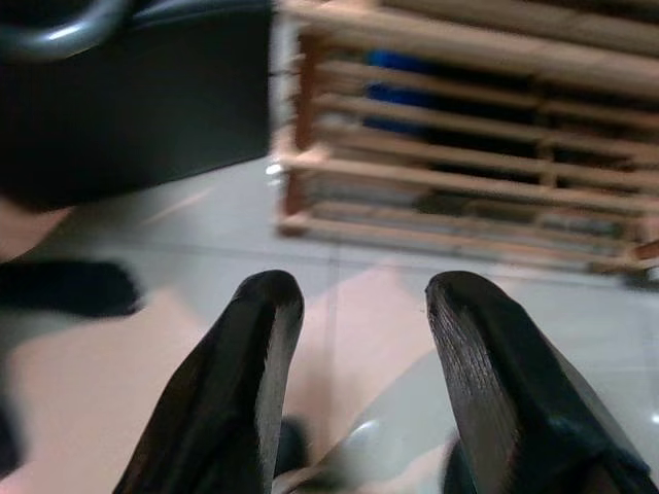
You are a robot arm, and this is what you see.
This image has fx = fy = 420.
From where the picture was taken, the spot at pixel 128,243 is about 826 mm away.
The spot at pixel 179,20 appears at a camera distance of 395 mm.
Of the spot at pixel 140,24 and the spot at pixel 465,294, the one nearer the lens is the spot at pixel 465,294.
Between the spot at pixel 460,307 and the spot at pixel 171,15, the more distant from the lens is the spot at pixel 171,15.
Along the camera's viewing axis, the spot at pixel 70,33 is 352 mm out.
